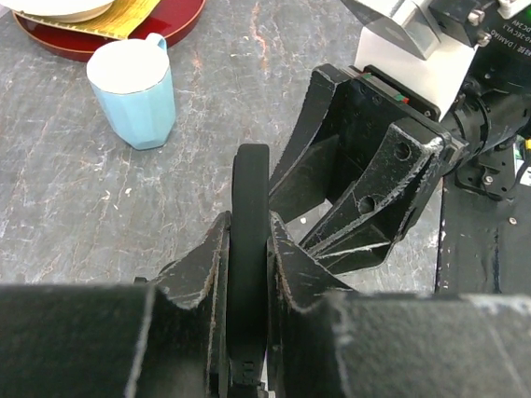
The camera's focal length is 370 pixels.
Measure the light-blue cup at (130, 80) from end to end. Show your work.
Actual span ≈ 12.3 cm
Opposite edges: (122, 40), (144, 149)
Span in pixels = √((144 − 122)² + (149 − 40)²) = 111 px
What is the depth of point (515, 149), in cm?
48.3
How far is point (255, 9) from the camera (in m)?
0.62
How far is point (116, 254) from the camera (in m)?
0.38
